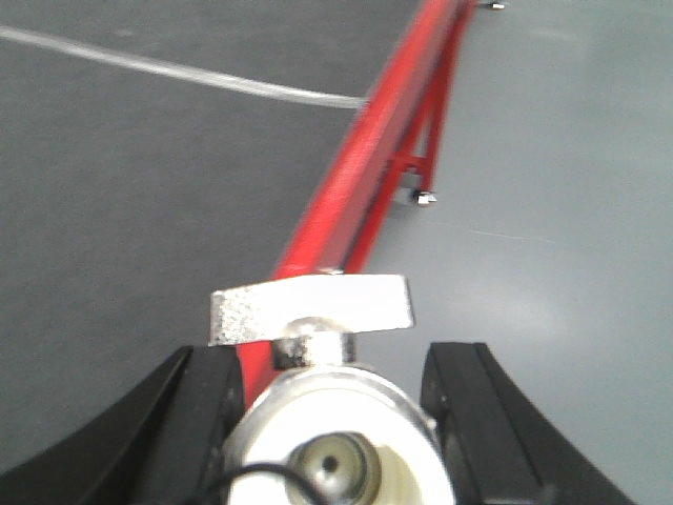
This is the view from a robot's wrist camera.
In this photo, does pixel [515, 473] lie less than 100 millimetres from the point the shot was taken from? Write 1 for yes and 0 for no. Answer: 1
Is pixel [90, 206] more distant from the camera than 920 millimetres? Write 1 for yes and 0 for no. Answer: 0
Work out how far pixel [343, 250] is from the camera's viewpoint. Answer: That's 635 millimetres.
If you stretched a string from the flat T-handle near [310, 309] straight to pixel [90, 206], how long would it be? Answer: approx 513 millimetres
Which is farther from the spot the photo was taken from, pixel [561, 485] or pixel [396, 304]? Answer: Probably pixel [396, 304].
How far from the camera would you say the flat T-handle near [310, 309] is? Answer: The flat T-handle near [310, 309] sits about 126 millimetres away.
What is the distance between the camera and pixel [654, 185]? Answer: That's 1830 millimetres.
